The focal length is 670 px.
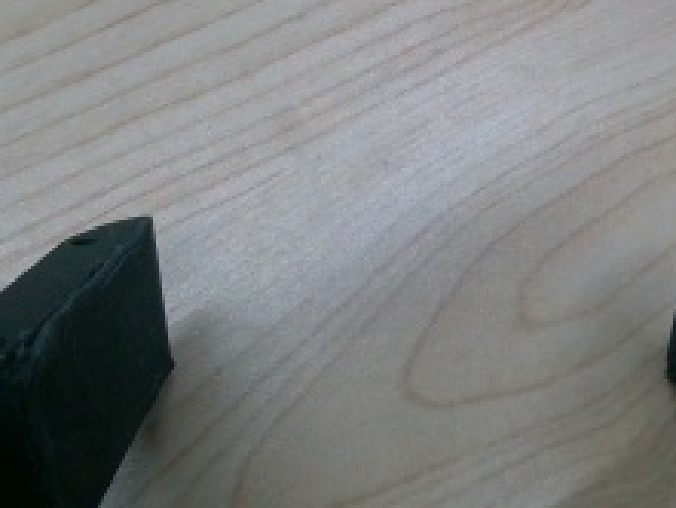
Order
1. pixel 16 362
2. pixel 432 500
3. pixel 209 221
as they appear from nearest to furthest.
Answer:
pixel 16 362 → pixel 432 500 → pixel 209 221

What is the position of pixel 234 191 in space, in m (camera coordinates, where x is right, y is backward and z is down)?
(-0.018, -0.117, -0.011)

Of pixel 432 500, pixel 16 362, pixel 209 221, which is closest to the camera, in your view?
pixel 16 362

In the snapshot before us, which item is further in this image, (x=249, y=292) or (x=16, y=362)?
(x=249, y=292)

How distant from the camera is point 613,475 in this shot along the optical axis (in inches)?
3.66

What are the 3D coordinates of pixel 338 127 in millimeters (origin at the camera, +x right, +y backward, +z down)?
(0, -122, -23)

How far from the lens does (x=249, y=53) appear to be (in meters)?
0.131

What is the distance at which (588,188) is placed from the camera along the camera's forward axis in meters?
0.114

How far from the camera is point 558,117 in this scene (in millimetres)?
121

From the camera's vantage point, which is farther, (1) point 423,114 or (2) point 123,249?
(1) point 423,114

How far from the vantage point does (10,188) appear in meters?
0.120

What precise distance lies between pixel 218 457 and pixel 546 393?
50 mm

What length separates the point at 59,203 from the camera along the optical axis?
0.118 meters

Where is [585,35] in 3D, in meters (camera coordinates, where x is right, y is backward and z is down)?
(0.049, -0.129, -0.043)

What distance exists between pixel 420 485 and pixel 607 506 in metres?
0.027

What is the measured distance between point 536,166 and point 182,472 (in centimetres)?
7.7

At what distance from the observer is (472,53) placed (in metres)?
0.128

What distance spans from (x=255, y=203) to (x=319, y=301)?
0.022m

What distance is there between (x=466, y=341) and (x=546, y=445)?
0.77 inches

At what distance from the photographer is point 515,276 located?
0.353ft

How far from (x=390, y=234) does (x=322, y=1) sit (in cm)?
5.4

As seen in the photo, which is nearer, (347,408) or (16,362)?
(16,362)

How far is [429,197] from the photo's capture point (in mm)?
115
